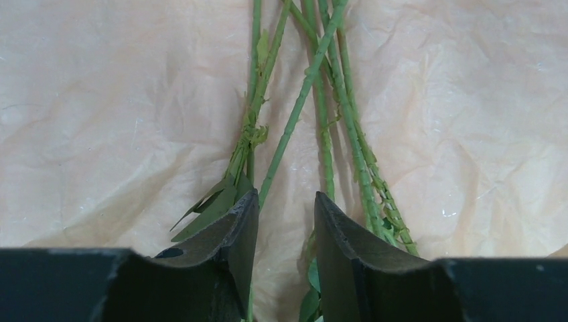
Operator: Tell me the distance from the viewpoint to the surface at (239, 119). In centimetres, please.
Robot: around 17.2 cm
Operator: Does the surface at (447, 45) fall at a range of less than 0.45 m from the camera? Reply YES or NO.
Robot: YES
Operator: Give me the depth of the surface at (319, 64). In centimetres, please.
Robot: around 17.1 cm
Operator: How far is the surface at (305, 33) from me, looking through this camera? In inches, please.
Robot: around 6.7 in
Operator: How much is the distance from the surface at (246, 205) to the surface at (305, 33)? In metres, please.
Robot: around 0.111 m
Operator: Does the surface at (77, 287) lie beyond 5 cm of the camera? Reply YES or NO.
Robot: NO
